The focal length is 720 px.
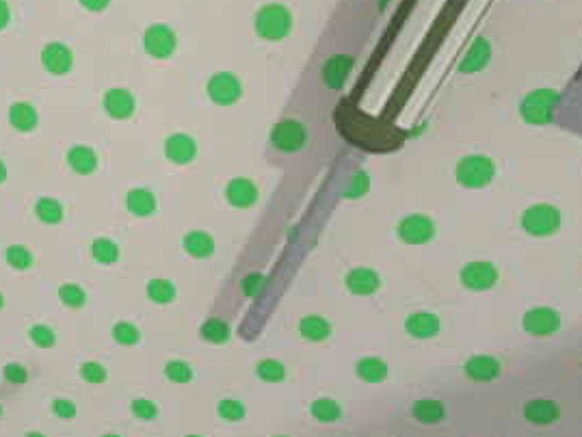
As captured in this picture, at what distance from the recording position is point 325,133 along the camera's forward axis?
208 millimetres

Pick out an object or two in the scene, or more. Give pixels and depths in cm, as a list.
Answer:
- screwdriver [425, 33]: 17.5 cm

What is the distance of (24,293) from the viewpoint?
0.788 feet

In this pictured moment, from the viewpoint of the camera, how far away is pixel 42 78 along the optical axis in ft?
0.68

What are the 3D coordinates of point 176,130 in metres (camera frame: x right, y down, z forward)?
(-0.034, -0.026, 0.211)

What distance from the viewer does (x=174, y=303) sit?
23.6 cm

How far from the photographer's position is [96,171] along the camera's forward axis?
0.22 m

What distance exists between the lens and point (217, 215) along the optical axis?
22.2 centimetres

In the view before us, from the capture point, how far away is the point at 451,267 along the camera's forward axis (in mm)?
222

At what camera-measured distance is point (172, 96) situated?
0.679 ft
